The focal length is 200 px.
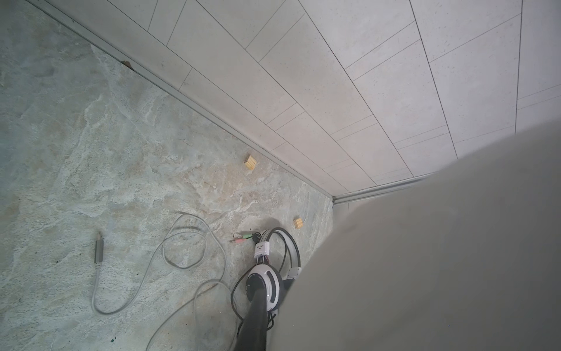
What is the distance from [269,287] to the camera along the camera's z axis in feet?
1.482

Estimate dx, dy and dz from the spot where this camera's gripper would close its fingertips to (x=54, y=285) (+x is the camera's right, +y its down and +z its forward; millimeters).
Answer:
(-319, 84, 193)

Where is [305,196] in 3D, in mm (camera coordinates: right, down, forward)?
(140, 36, 791)

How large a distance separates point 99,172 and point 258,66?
1.229 feet

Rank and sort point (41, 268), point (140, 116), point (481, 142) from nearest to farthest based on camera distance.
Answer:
point (41, 268), point (140, 116), point (481, 142)

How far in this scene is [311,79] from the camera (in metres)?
0.461

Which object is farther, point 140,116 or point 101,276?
point 140,116

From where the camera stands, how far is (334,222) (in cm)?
90.8

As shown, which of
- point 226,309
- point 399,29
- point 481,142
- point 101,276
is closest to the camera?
point 101,276

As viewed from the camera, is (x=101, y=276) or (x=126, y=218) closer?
(x=101, y=276)

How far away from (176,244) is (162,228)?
0.043 meters

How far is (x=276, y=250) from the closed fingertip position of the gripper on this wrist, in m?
0.537

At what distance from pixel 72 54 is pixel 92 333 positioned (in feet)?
1.497

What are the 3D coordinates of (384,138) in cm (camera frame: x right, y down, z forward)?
(35.3, -13.9, 60.6)

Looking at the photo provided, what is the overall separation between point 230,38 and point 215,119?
20.8 cm

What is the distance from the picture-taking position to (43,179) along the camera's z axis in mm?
304

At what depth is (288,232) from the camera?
2.026 feet

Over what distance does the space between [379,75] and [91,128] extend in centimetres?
59.1

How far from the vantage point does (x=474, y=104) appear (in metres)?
0.468

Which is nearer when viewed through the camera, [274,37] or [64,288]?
[64,288]

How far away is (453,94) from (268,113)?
0.442 meters

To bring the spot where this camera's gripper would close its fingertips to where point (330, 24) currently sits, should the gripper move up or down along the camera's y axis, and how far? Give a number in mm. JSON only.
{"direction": "up", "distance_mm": 331}

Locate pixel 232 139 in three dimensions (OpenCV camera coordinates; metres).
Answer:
(-0.117, -0.133, 0.588)

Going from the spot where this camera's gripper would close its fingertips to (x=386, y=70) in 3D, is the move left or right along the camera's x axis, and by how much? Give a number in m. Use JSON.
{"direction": "right", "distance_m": 0.251}

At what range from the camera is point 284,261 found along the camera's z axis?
61.9cm

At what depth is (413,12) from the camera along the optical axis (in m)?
0.334

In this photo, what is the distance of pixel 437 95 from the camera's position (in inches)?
18.10
